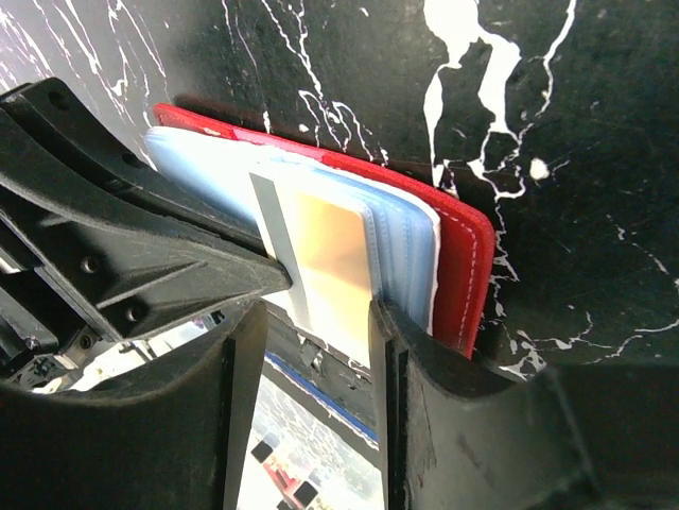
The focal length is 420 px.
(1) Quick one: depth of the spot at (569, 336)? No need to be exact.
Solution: about 11 cm
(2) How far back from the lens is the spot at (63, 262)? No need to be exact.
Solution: about 16 cm
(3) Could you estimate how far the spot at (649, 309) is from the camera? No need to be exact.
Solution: about 9 cm
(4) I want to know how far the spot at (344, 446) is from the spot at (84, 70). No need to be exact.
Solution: about 32 cm
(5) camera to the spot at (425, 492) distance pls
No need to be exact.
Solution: about 8 cm
